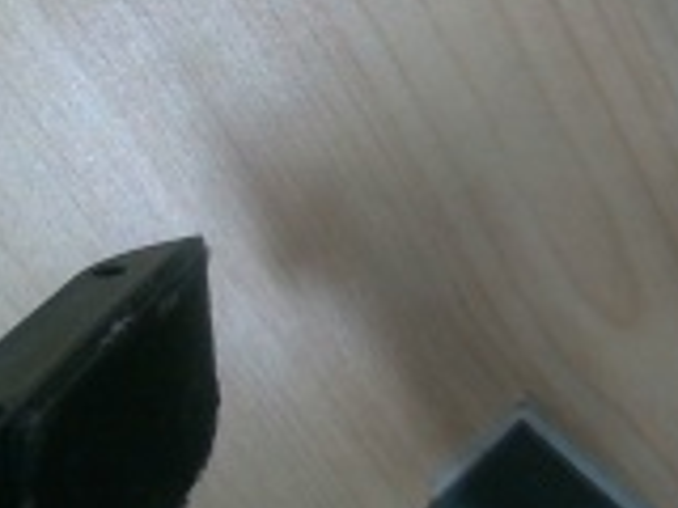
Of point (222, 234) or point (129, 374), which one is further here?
point (222, 234)

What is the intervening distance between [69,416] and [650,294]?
0.273ft

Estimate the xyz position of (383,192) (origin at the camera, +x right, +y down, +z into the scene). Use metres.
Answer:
(0.006, -0.008, 0.126)

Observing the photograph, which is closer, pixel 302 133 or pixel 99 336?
pixel 99 336

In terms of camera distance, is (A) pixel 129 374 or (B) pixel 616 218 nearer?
(A) pixel 129 374

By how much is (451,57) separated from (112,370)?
64 millimetres

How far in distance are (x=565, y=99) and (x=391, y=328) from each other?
40 millimetres

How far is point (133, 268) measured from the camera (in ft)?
0.299

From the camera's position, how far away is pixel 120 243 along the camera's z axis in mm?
132

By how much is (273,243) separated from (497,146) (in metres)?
0.034

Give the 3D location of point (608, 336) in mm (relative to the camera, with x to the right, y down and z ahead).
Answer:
(38, 12, 128)

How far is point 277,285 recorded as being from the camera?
0.431 ft

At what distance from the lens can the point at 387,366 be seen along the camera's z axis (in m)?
0.133

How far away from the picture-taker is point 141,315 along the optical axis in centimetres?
8.4

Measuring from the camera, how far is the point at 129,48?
12.5cm

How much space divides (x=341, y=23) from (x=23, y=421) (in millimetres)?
71

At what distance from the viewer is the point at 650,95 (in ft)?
0.386

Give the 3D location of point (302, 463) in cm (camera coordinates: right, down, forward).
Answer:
(-0.5, 3.1, 13.8)

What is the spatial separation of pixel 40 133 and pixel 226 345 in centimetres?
3.8

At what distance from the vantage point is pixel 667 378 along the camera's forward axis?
0.421 ft

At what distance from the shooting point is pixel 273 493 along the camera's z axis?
0.460 feet
